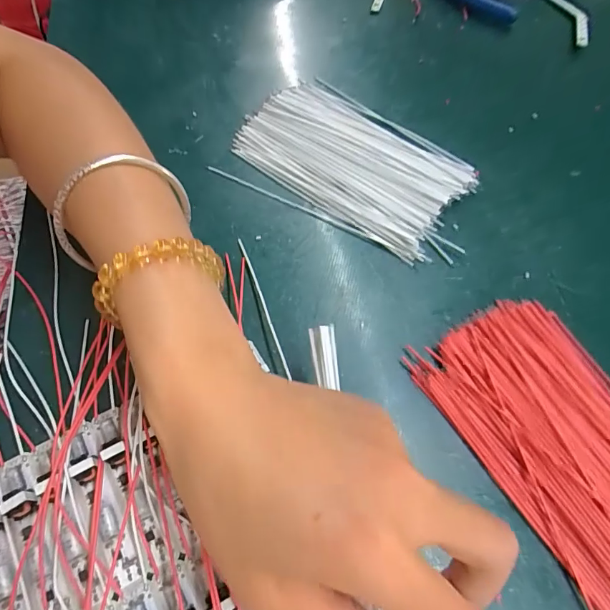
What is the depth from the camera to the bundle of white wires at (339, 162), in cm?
27.8
